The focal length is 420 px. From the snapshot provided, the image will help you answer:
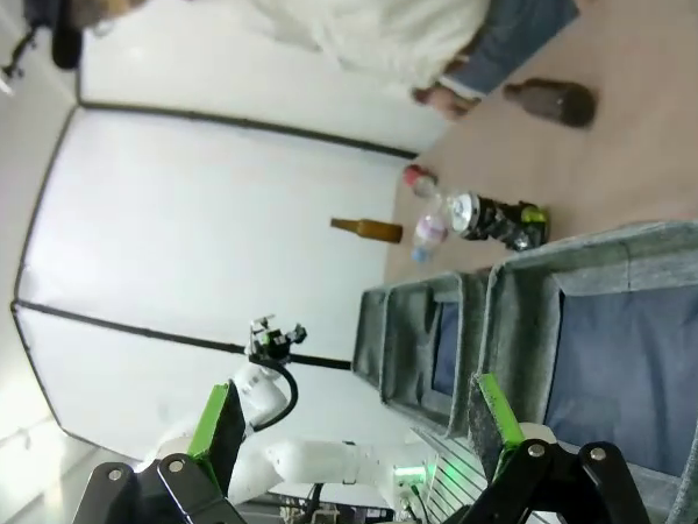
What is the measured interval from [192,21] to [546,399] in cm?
139.2

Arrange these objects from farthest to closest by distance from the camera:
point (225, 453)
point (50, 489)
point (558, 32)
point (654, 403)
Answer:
point (50, 489) > point (558, 32) > point (654, 403) > point (225, 453)

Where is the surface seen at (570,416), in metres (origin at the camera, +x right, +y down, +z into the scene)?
(0.231, 0.159, 0.380)

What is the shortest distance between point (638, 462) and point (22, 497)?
2.971 meters

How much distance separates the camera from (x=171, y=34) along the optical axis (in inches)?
47.30

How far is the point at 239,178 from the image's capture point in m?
1.527

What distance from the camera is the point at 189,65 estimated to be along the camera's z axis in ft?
4.378

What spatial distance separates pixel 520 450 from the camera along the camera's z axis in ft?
0.299

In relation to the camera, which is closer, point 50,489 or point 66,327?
point 66,327

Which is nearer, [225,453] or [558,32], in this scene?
[225,453]

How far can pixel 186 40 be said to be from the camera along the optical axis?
48.45 inches

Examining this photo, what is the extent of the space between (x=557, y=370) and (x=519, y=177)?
11.56 inches

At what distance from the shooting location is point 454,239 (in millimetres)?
787

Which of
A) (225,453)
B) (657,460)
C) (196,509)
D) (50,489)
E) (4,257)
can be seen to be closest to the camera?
(196,509)

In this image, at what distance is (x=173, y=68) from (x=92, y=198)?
23.33 inches

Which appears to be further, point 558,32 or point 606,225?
point 558,32

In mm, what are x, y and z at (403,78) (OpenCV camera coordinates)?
(103, -348, 753)

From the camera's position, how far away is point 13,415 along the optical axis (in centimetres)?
160.2

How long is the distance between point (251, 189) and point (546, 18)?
1.195 metres

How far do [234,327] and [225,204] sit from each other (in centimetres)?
45.0

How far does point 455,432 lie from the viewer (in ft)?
1.574

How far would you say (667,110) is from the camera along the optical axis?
0.306 metres

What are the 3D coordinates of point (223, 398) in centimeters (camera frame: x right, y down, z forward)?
(-3.8, 4.1, 12.0)
